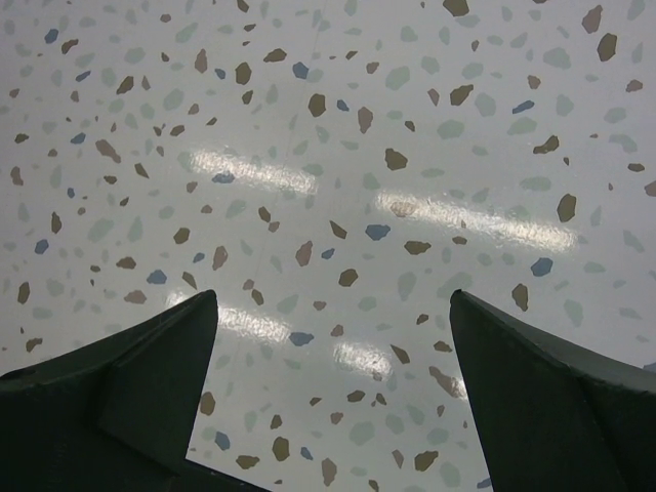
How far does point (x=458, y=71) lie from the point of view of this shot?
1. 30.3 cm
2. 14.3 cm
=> 1
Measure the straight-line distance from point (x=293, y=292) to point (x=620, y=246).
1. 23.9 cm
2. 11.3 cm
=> 1
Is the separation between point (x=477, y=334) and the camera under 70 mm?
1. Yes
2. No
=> 2
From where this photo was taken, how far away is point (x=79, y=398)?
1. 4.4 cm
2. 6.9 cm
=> 2
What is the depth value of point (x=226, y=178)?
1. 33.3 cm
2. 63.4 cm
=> 1
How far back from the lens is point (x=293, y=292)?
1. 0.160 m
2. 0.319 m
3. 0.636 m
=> 2
